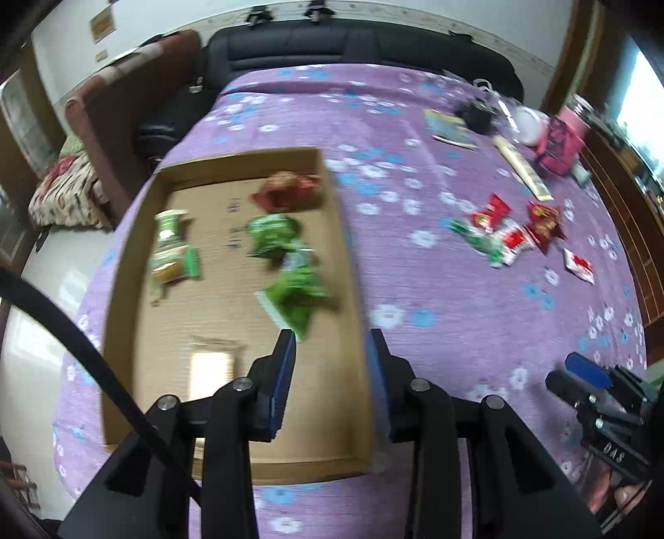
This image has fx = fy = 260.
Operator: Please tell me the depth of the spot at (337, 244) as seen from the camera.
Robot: 207 millimeters.
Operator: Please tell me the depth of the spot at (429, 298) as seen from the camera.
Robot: 214 millimeters.
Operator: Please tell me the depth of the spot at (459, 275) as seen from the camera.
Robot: 225 millimeters.
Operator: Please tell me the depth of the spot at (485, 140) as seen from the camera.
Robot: 359 millimeters.
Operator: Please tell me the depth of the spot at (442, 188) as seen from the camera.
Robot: 278 millimeters.
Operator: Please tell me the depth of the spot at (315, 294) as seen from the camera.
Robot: 171 millimeters.
